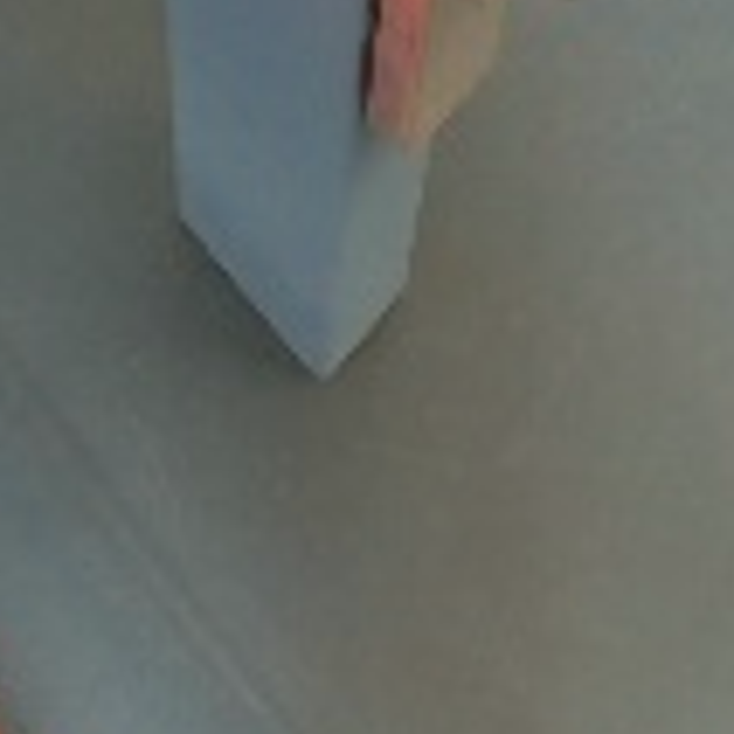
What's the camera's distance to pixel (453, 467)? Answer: about 7.3 in
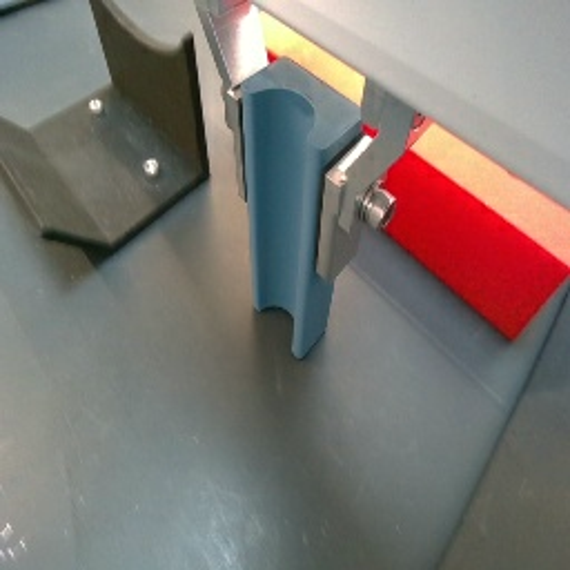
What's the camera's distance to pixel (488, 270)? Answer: about 7.2 in
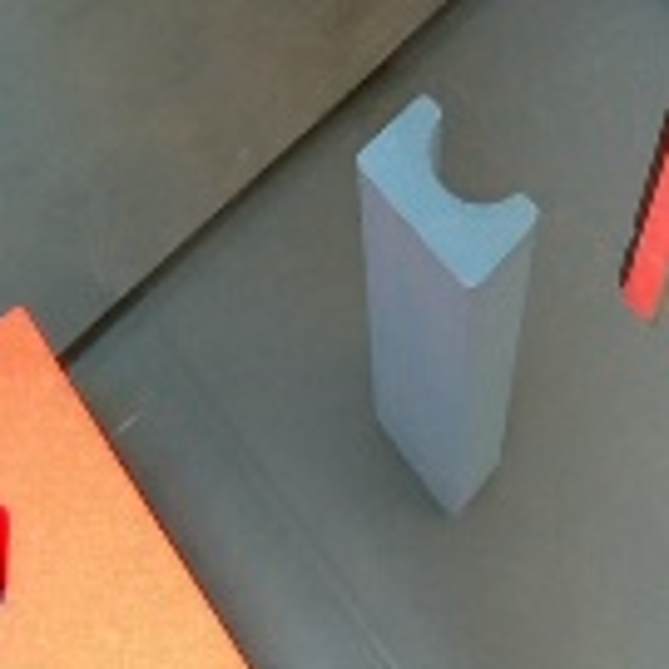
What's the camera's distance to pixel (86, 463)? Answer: about 8.4 in
